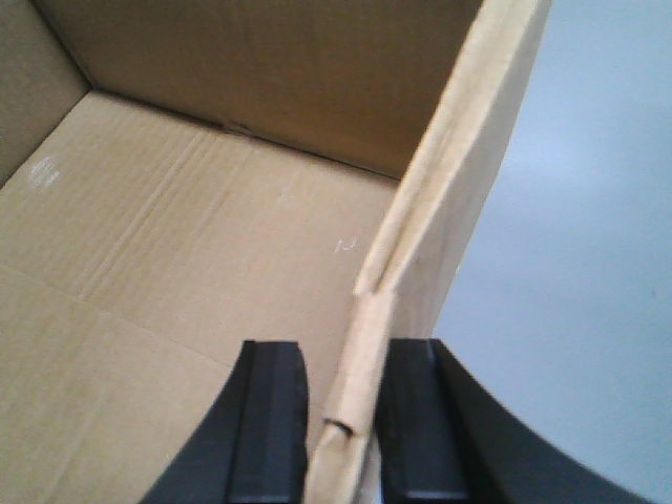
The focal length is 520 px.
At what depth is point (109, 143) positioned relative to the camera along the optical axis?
372 millimetres

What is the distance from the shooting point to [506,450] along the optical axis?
0.238 feet

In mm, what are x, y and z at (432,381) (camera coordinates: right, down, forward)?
(18, 27, 95)

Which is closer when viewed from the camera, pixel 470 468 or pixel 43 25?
pixel 470 468

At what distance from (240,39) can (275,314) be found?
0.154 m

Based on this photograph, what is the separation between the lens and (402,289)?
101 millimetres

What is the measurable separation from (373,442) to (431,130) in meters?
0.064

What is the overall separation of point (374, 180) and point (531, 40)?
0.202 m

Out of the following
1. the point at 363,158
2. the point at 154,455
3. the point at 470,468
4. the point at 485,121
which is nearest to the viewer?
the point at 470,468

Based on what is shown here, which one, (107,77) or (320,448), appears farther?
(107,77)

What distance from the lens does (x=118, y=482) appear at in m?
0.262

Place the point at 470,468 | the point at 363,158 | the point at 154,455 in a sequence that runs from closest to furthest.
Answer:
the point at 470,468
the point at 154,455
the point at 363,158

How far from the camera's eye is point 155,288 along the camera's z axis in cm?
31.3

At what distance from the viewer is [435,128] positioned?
0.364 feet

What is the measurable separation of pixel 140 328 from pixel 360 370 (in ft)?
0.799

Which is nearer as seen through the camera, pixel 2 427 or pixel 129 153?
pixel 2 427

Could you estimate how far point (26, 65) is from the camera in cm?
34.3

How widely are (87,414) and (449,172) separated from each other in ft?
0.847

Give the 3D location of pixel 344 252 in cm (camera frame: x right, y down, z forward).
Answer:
(0.6, 1.1, 31.6)

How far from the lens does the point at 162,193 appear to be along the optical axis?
34.7cm

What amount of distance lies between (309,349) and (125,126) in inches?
8.66

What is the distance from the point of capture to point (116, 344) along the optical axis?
0.298 meters

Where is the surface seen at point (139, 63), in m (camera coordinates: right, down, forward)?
(-0.128, -0.112, 0.341)
